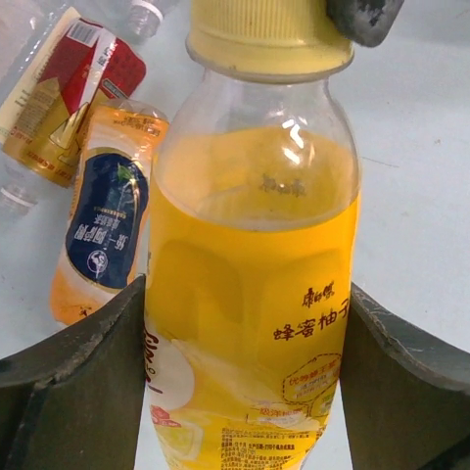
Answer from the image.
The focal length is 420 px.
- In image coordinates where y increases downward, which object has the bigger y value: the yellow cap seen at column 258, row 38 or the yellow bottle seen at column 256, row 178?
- The yellow bottle
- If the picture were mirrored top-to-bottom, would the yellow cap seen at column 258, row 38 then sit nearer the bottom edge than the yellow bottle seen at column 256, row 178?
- Yes
